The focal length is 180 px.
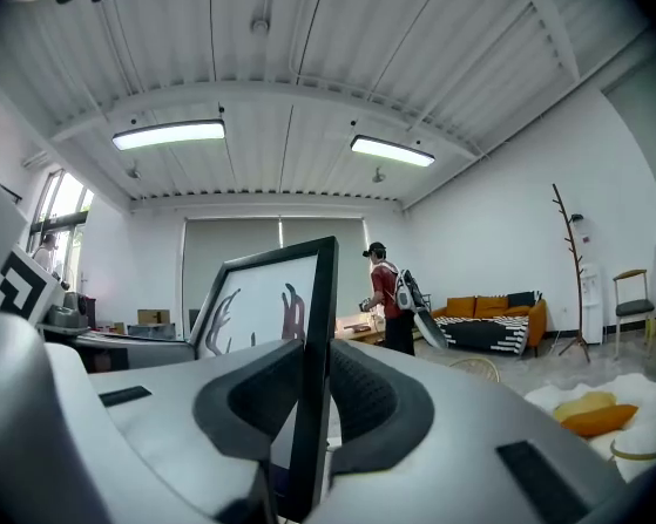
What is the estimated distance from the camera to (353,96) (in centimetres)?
131.3

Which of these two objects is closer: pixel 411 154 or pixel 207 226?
pixel 411 154

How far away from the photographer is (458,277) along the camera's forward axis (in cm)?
263.5

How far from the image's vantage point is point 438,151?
6.979 ft

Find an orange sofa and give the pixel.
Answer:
(491, 311)

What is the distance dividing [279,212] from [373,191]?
6.006 ft

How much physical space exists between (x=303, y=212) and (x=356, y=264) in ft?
4.593

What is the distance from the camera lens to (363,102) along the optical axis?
4.358ft

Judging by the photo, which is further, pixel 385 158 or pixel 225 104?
pixel 385 158

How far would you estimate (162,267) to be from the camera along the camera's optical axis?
2.248m

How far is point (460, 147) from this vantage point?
1.794m

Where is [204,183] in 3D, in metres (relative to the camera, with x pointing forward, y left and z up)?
(2.238, 1.907, 1.216)

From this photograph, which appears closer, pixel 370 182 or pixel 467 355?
pixel 467 355

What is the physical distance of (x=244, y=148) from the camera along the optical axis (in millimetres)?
1777

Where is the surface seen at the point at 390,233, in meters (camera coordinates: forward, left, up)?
(3.561, -1.292, 0.576)

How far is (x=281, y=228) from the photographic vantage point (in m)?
3.108

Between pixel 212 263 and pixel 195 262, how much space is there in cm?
32.0

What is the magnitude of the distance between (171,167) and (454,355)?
14.802ft
